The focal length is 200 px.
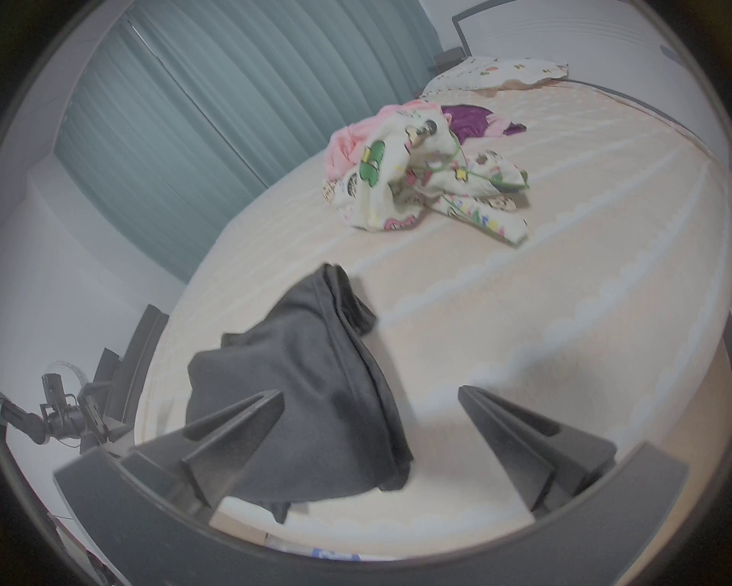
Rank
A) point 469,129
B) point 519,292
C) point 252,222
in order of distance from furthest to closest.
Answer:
point 252,222 > point 469,129 > point 519,292

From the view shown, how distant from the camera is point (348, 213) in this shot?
27.2 centimetres

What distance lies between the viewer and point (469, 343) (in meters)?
0.121

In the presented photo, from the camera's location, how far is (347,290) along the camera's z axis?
0.172 meters

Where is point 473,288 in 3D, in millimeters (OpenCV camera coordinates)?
(84, -4, 141)

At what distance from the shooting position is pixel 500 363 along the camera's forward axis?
0.104 metres

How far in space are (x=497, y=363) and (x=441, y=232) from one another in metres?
0.136

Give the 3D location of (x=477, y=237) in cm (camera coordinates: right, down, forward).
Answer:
(10.5, -5.3, 16.5)

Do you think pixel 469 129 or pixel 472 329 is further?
pixel 469 129

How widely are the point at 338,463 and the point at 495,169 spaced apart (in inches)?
10.44

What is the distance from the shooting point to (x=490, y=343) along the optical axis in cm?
11.4

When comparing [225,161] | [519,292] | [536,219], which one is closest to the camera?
[519,292]

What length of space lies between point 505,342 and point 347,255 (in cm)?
19.1

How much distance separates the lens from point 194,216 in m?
1.370

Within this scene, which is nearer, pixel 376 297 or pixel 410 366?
pixel 410 366

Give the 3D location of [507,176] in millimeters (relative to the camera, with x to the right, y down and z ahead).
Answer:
(133, -110, 143)

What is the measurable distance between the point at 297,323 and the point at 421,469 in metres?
0.151

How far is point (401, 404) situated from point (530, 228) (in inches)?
7.21

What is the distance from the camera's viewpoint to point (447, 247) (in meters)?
0.175

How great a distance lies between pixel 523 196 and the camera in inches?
6.36

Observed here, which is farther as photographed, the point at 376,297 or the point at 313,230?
the point at 313,230

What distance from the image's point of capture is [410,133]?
152mm

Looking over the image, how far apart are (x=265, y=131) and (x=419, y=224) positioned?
157.6 cm
